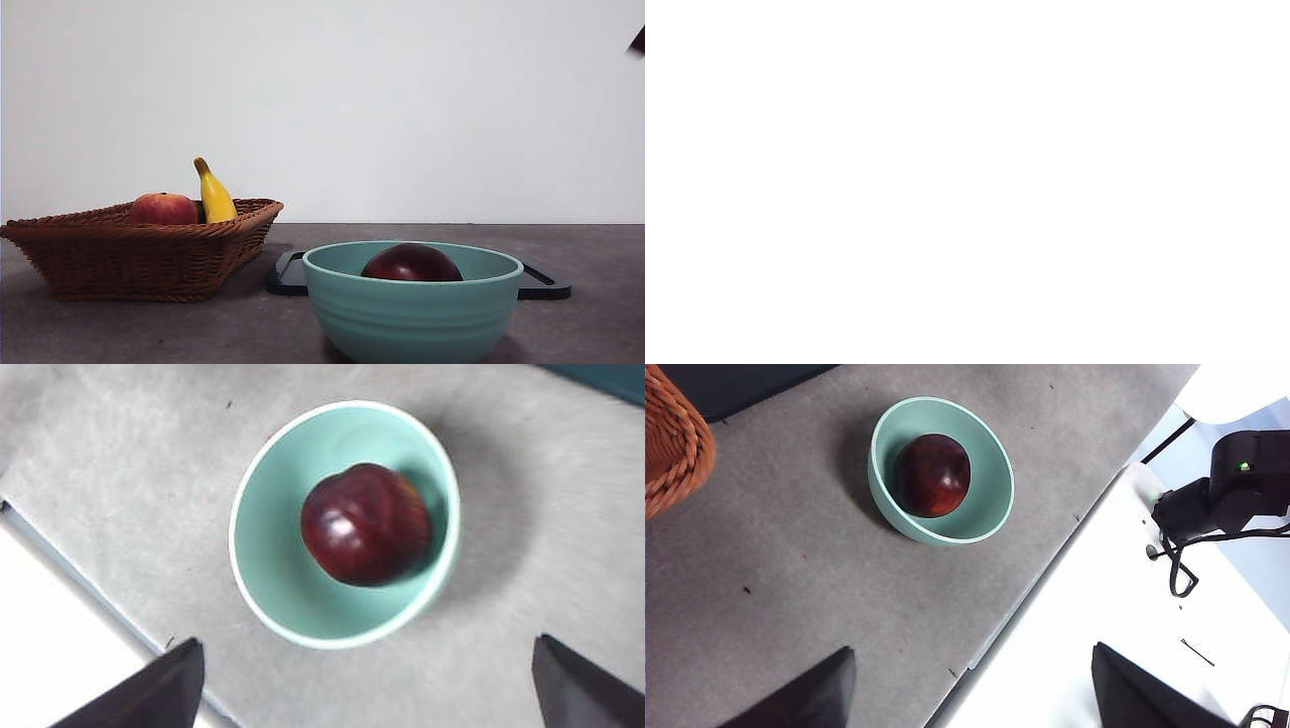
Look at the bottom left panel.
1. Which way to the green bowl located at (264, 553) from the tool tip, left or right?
left
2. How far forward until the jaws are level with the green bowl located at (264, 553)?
0.174 m
